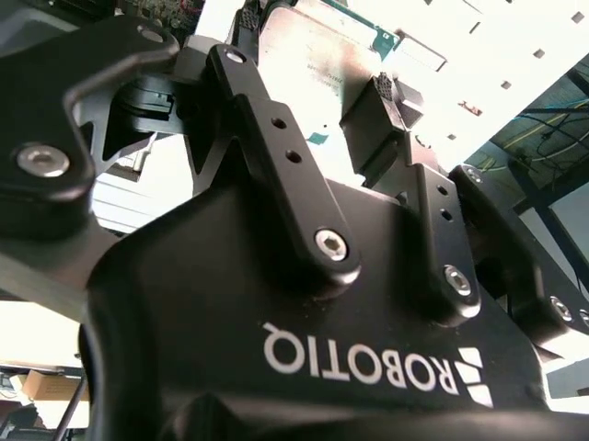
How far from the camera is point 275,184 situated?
0.271 feet

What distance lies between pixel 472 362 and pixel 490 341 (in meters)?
0.011

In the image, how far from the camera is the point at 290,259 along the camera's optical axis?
7.3cm

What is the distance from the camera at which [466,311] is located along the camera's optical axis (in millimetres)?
82

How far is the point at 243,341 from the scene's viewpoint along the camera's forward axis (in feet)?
0.210

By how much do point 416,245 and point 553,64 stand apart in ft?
1.624

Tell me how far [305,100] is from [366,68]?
3.1 centimetres

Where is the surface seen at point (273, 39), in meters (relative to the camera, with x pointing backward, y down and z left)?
(-0.153, -0.075, 0.008)

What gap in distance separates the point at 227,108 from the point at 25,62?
4.7 centimetres

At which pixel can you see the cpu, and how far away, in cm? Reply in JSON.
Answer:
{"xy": [314, 56], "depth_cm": 15.8}

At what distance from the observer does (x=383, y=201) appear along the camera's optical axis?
4.25 inches

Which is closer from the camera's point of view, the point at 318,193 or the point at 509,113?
the point at 318,193

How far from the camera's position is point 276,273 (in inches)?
3.01

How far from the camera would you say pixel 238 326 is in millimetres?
65

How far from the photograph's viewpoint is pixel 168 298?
0.064m

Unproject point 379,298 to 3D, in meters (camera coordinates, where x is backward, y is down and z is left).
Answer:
(-0.083, 0.018, -0.019)

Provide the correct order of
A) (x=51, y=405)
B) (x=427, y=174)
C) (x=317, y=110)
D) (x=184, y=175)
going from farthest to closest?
(x=51, y=405)
(x=184, y=175)
(x=317, y=110)
(x=427, y=174)
